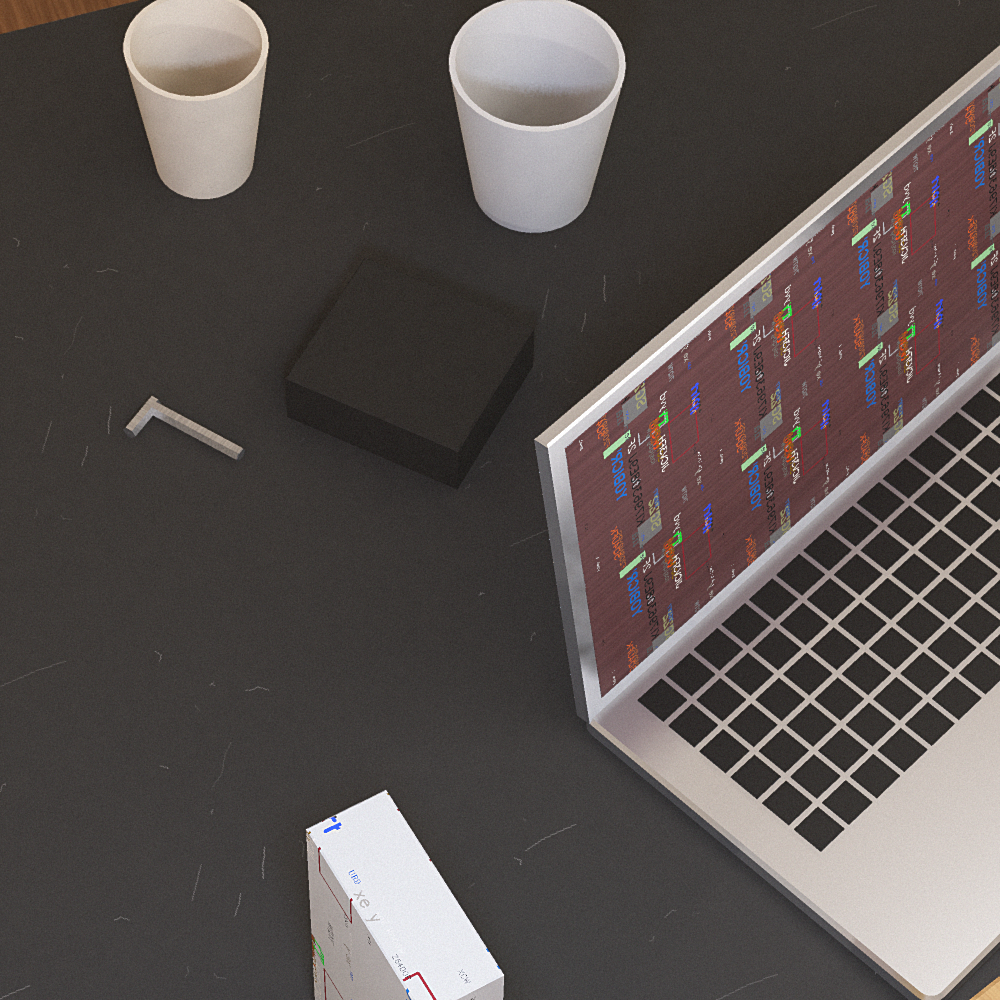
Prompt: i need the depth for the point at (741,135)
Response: The distance from the camera to the point at (741,135) comes out to 1.91 meters.

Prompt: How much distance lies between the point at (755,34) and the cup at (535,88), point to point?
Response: The distance of the point at (755,34) from the cup at (535,88) is about 0.14 meters.

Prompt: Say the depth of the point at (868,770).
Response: Along the camera's viewing axis, the point at (868,770) is 1.69 meters out.

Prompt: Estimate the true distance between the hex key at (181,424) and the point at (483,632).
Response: The actual distance between the hex key at (181,424) and the point at (483,632) is close to 0.18 meters.

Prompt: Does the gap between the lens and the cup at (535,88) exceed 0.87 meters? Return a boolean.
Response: True

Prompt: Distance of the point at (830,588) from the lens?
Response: The camera is separated from the point at (830,588) by 1.75 meters.

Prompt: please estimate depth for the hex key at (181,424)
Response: The range from the camera to the hex key at (181,424) is 1.80 meters.

